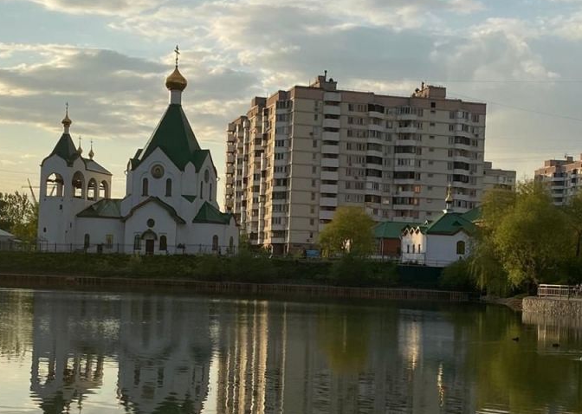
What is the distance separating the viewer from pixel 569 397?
23606 mm

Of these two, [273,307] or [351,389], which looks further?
[273,307]

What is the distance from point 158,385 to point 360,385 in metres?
4.80

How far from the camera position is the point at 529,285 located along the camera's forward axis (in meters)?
77.4

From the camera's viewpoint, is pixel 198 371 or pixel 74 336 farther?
pixel 74 336

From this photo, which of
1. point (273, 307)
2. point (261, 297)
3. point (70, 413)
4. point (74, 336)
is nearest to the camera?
point (70, 413)

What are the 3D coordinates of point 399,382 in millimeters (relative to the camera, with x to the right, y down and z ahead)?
(2724, 4395, 25491)

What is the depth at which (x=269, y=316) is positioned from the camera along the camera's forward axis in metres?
51.5

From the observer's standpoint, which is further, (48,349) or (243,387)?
(48,349)

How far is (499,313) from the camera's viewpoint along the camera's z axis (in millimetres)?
65812

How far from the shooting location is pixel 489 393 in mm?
23962

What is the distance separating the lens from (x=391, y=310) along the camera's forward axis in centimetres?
6523

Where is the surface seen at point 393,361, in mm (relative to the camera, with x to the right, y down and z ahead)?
(3096, 4663, 30699)

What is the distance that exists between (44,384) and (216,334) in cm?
1604

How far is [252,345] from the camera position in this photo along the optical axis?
112 ft

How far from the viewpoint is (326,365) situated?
28377 mm

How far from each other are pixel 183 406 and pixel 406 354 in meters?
14.3

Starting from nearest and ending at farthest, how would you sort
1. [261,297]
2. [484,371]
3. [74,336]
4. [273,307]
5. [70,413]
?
[70,413] → [484,371] → [74,336] → [273,307] → [261,297]

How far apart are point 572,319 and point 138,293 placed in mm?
32765

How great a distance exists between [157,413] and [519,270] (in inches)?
2281

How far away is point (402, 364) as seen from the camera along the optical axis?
30010mm

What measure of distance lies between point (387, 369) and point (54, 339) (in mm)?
11401

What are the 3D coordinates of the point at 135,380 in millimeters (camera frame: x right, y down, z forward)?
(-3621, 4046, 23780)
